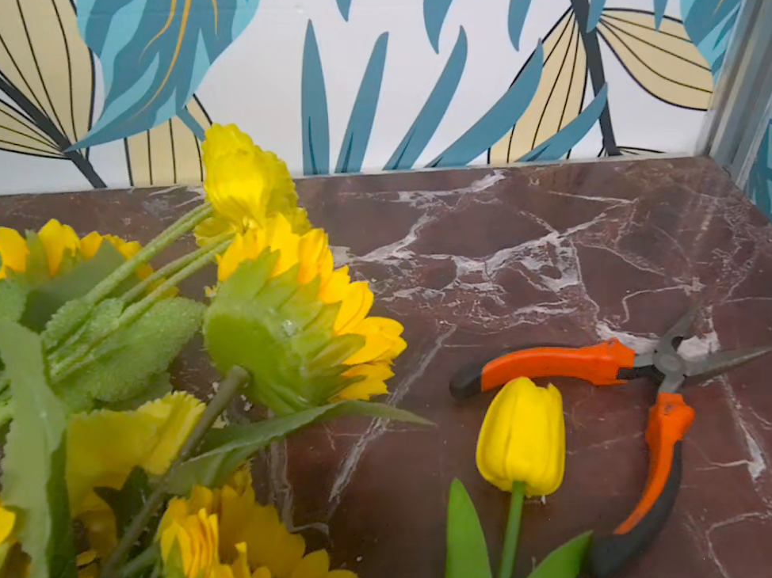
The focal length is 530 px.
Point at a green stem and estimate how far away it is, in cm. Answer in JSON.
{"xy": [514, 505], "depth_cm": 21.0}
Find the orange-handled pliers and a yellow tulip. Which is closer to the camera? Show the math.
Orange-handled pliers: pixel (604, 363), depth ≈ 26.3 cm
Yellow tulip: pixel (520, 453), depth ≈ 21.3 cm
Depths: 21.3 < 26.3
Closer to the camera: yellow tulip
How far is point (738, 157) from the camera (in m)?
0.466
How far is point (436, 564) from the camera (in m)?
0.211
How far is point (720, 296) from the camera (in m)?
0.324
